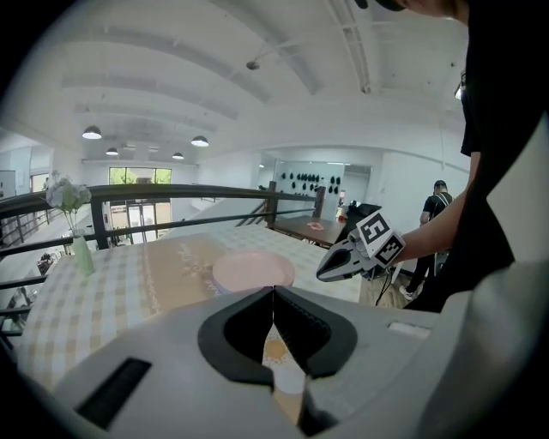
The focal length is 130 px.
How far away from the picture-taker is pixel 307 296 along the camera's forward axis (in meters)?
0.084

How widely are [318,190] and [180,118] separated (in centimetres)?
483.9

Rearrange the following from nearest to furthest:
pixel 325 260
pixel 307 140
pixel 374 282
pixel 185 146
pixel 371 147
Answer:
pixel 325 260
pixel 374 282
pixel 371 147
pixel 307 140
pixel 185 146

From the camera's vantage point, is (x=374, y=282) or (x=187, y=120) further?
(x=187, y=120)

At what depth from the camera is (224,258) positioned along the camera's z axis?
0.431 m

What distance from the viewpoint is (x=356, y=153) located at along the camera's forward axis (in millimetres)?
3000

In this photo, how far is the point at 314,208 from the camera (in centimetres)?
259.3

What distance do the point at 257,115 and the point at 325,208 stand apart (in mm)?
3681

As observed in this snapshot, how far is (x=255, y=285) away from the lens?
36.4 cm

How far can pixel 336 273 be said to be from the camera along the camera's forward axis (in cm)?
25.2

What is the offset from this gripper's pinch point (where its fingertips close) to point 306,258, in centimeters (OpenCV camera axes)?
(14.8, 12.3, 48.0)

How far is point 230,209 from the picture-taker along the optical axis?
7.950 ft

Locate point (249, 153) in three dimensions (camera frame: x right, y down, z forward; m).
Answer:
(-0.762, -2.137, 3.756)

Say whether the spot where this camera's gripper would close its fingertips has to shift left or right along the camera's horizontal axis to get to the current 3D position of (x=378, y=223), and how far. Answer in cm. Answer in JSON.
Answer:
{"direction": "right", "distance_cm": 19.2}

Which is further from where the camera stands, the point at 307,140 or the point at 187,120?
the point at 187,120

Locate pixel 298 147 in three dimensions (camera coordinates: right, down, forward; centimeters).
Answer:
(60.3, -183.2, 292.0)

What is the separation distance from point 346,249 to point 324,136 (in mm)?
3080

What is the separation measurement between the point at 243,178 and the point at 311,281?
13.767 feet

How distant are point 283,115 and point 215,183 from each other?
11.797 feet

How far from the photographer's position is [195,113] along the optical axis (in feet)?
9.832

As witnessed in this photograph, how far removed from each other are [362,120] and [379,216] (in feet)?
10.152

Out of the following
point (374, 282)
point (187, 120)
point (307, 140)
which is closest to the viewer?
point (374, 282)

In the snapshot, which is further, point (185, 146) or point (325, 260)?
point (185, 146)

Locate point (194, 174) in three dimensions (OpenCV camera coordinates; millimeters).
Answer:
(-3734, -2209, 5387)

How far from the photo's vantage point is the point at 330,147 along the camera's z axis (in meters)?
2.542

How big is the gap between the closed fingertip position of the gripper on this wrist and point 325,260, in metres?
0.228

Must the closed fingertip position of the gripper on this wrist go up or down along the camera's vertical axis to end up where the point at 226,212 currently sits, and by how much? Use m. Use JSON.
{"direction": "up", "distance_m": 0.223}
